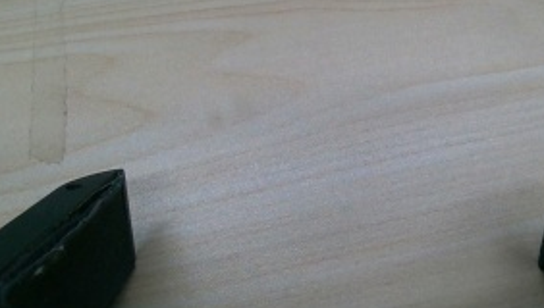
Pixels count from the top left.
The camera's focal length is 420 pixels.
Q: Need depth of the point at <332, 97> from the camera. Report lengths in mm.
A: approx. 116 mm
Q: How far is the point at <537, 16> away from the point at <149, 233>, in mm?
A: approx. 130 mm
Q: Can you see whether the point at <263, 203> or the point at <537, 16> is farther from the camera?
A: the point at <537, 16>
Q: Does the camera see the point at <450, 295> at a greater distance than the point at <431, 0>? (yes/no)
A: no
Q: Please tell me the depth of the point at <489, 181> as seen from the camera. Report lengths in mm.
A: approx. 102 mm
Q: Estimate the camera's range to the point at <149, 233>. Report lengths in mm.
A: approx. 102 mm
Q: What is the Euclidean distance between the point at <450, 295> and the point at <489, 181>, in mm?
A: approx. 31 mm
